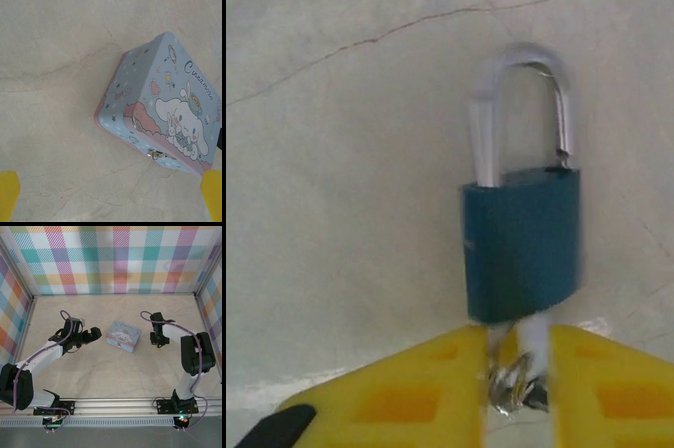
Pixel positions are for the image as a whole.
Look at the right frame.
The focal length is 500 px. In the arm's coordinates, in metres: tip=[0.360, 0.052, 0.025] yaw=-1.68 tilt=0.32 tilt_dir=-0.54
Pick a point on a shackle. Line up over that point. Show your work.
Shackle: at (522, 63)
Spot straight below the gripper: (514, 339)
Error right in the image ≈ 0.003 m
Error up in the image ≈ 0.054 m
Image right, in the arm's axes = (cos(yaw), sin(yaw)) = (cos(-1.68), sin(-1.68)) = (-0.109, -0.994)
Image up, in the arm's axes = (-sin(yaw), cos(yaw)) = (0.994, -0.109)
Move = error right × image right + error up × image up = 0.003 × (-0.109, -0.994) + 0.054 × (0.994, -0.109) = (0.053, -0.009) m
New position = tip + move = (0.360, 0.052) + (0.053, -0.009) = (0.413, 0.043) m
Distance to move = √(0.053² + (-0.009)²) = 0.054 m
Lined up before the move (within 0.02 m)? 0.054 ≥ 0.02, so no
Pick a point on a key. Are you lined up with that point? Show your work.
Key: at (511, 388)
Spot straight below the gripper: (514, 339)
Error right in the image ≈ -0.001 m
Error up in the image ≈ -0.010 m
Image right, in the arm's axes = (cos(yaw), sin(yaw)) = (cos(-1.68), sin(-1.68)) = (-0.109, -0.994)
Image up, in the arm's axes = (-sin(yaw), cos(yaw)) = (0.994, -0.109)
Move = error right × image right + error up × image up = -0.001 × (-0.109, -0.994) + (-0.010) × (0.994, -0.109) = (-0.010, 0.002) m
New position = tip + move = (0.360, 0.052) + (-0.010, 0.002) = (0.350, 0.054) m
Distance to move = √((-0.010)² + 0.002²) = 0.010 m
Lined up (within 0.02 m)? 0.010 < 0.02, so yes
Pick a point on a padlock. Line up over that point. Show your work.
Padlock: at (520, 245)
Spot straight below the gripper: (514, 339)
Error right in the image ≈ 0.001 m
Error up in the image ≈ 0.020 m
Image right, in the arm's axes = (cos(yaw), sin(yaw)) = (cos(-1.68), sin(-1.68)) = (-0.109, -0.994)
Image up, in the arm's axes = (-sin(yaw), cos(yaw)) = (0.994, -0.109)
Move = error right × image right + error up × image up = 0.001 × (-0.109, -0.994) + 0.020 × (0.994, -0.109) = (0.020, -0.003) m
New position = tip + move = (0.360, 0.052) + (0.020, -0.003) = (0.380, 0.049) m
Distance to move = √(0.020² + (-0.003)²) = 0.02022 m
Lined up before the move (within 0.02 m)? 0.02022 ≥ 0.02, so no
